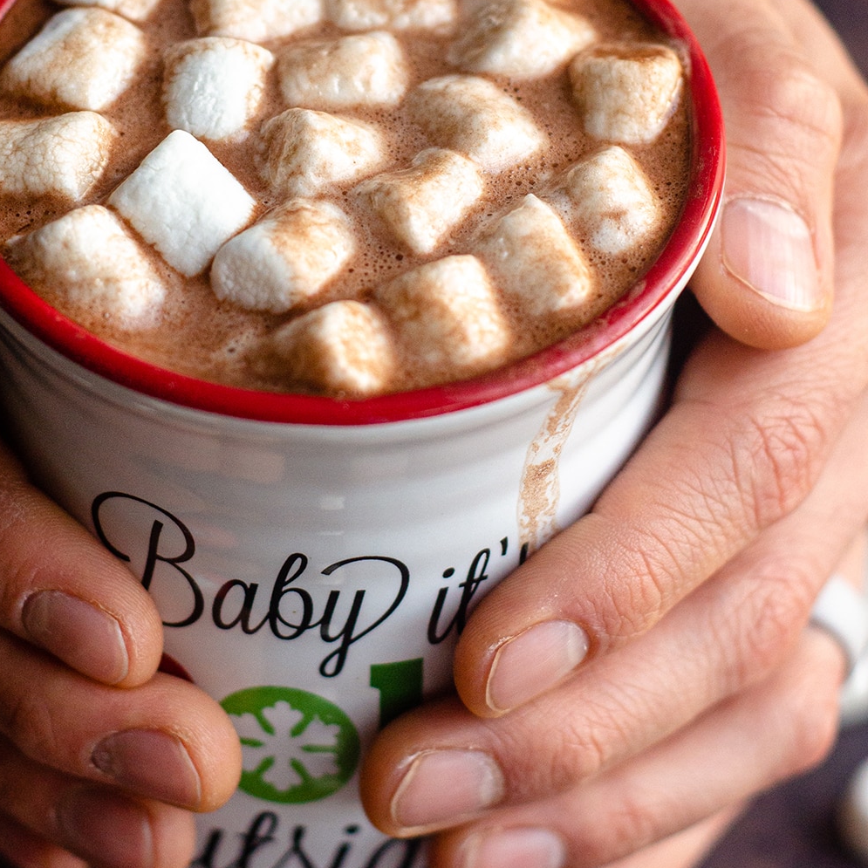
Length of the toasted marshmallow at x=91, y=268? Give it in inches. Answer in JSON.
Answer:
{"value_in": 0.7}
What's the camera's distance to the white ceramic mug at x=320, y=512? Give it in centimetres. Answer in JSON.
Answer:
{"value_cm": 21.9}
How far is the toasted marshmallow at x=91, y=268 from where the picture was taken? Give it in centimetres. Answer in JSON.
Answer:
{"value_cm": 22.2}
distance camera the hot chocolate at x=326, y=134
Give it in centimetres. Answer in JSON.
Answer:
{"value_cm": 23.3}
